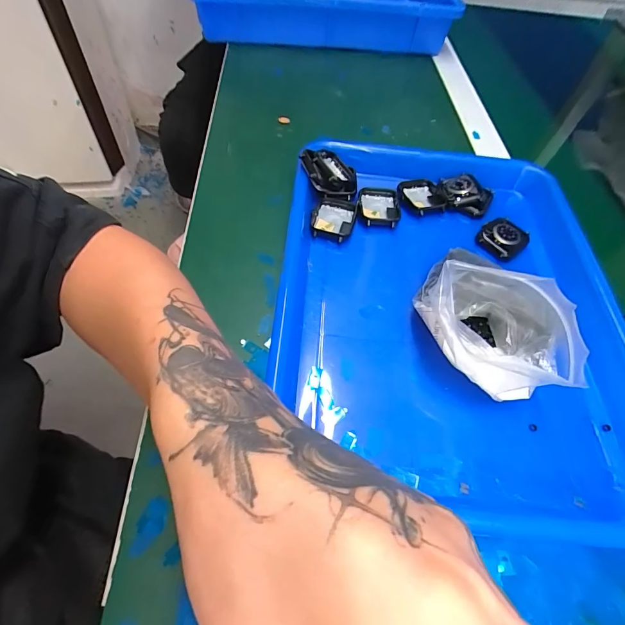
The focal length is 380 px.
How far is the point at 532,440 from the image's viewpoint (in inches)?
9.61

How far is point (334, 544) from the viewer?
9.5cm

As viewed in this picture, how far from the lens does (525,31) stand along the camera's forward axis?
76.4 cm

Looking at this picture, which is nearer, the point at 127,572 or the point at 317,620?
the point at 317,620

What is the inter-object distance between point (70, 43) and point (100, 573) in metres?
1.321

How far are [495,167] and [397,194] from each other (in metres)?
0.107

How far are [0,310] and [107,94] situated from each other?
1440mm

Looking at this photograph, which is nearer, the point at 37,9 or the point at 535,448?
the point at 535,448

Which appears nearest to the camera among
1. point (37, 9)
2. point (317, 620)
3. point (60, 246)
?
point (317, 620)

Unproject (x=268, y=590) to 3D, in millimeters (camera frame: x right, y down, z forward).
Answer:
(-11, 69, 94)

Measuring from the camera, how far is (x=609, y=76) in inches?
30.09

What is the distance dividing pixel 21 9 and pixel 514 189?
1290 millimetres

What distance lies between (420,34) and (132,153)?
4.293ft

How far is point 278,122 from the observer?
1.414ft

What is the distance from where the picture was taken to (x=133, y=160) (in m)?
1.486

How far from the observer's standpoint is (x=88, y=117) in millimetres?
1172

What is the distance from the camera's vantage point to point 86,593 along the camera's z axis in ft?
0.940

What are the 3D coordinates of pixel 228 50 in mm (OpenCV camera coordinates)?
(-126, -394, 567)

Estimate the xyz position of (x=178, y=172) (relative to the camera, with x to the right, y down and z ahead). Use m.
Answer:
(-0.350, -0.365, 0.981)

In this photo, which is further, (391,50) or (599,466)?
(391,50)

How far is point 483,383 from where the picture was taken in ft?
0.733

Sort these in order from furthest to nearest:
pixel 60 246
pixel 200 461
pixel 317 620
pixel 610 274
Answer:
pixel 610 274 → pixel 60 246 → pixel 200 461 → pixel 317 620

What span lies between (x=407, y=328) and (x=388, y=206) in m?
0.136
